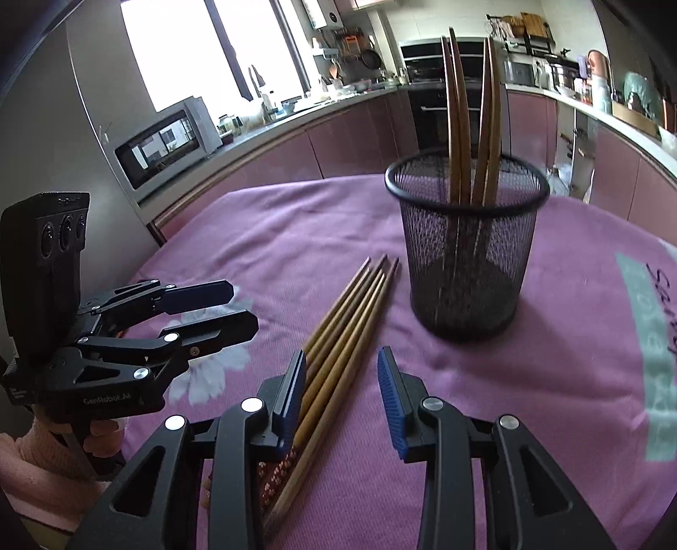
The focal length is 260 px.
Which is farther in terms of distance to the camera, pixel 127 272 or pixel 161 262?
pixel 127 272

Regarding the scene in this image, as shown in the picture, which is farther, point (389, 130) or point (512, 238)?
point (389, 130)

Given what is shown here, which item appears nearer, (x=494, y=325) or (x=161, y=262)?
(x=494, y=325)

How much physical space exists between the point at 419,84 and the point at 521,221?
2.173 m

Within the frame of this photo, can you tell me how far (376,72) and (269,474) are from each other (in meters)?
2.768

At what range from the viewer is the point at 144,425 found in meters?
0.155

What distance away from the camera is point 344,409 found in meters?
0.138

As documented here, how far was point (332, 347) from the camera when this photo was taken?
0.168 m

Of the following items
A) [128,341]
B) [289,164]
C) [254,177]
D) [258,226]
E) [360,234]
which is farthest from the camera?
[289,164]

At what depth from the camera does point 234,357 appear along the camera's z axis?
0.615 feet

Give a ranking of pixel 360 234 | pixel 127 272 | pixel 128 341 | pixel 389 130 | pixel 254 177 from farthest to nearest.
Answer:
pixel 389 130
pixel 254 177
pixel 127 272
pixel 360 234
pixel 128 341

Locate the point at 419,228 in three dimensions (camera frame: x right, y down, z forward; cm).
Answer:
(3.7, -2.9, 11.3)

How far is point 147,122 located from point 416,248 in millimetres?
873

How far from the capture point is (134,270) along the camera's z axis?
419mm

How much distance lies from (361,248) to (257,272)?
10.7 centimetres

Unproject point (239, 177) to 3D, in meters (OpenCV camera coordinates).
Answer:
(-0.300, -0.345, 0.680)

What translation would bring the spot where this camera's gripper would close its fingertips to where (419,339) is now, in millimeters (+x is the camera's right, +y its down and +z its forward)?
(49, -7, 27)

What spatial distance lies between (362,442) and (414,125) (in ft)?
7.437

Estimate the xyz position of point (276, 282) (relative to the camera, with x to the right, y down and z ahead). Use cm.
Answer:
(-5.9, -0.9, 23.6)

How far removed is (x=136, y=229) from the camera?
40.7cm

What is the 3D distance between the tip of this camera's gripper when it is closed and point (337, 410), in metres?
0.032

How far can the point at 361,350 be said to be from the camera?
0.525ft

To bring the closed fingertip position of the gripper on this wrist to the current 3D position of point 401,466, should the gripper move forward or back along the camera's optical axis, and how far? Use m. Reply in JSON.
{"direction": "back", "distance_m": 0.023}

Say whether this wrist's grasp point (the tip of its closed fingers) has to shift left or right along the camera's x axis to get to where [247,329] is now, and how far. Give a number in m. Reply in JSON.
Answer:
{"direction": "left", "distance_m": 0.049}

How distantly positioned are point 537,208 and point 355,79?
8.484 ft

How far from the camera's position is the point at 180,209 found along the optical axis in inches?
21.53

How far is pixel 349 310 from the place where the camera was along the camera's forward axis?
18.5cm
